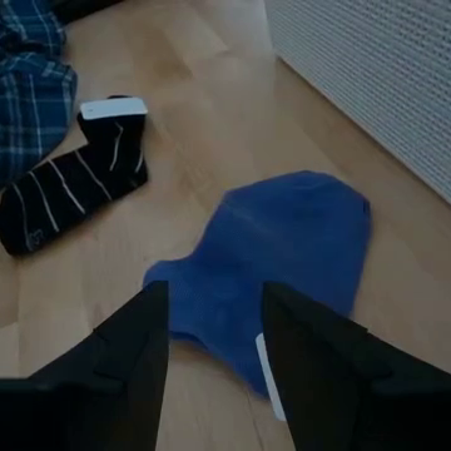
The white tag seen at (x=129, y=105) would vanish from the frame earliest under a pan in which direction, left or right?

right

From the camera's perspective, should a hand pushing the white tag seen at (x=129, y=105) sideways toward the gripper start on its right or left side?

left

